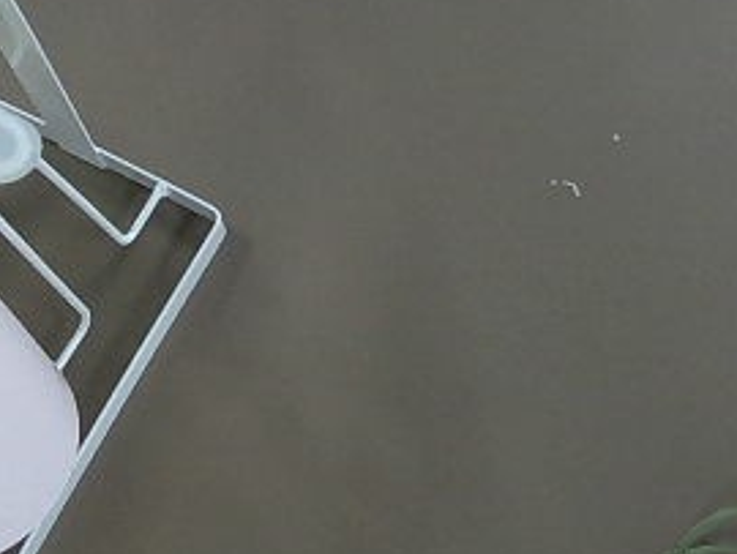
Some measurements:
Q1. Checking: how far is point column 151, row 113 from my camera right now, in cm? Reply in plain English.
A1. Point column 151, row 113 appears at a camera distance of 47.5 cm.

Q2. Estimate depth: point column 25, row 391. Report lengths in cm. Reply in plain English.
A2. Point column 25, row 391 appears at a camera distance of 32.4 cm.

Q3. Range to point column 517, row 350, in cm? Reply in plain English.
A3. From where the picture was taken, point column 517, row 350 is about 44.6 cm away.

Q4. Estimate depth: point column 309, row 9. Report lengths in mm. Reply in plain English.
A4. The camera is separated from point column 309, row 9 by 489 mm.

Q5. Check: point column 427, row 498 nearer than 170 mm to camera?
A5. No

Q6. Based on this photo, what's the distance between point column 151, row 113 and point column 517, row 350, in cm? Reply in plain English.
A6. Point column 517, row 350 lies at a distance from point column 151, row 113 of about 16.2 cm.

